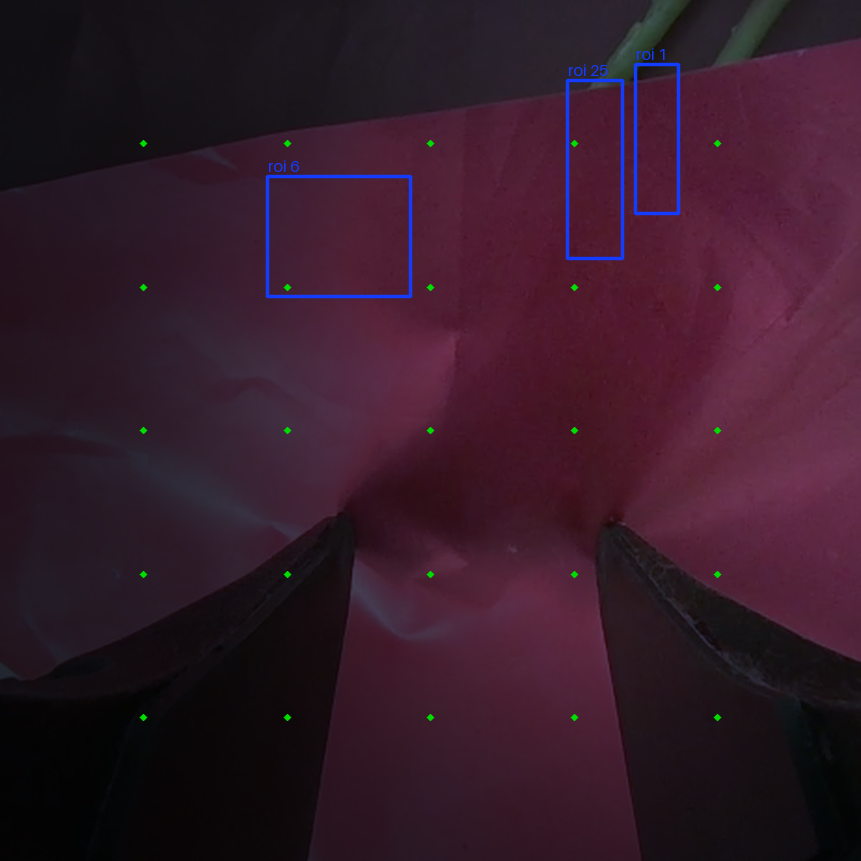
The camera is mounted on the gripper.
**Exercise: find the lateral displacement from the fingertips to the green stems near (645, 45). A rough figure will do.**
Best guess: 30 millimeters to the right.

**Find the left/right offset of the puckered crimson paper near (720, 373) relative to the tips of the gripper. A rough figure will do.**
Should be 45 millimeters to the right.

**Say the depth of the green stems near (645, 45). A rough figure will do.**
I'd estimate 125 millimeters.

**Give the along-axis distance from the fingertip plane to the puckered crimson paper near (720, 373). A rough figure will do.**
Close to 14 millimeters.

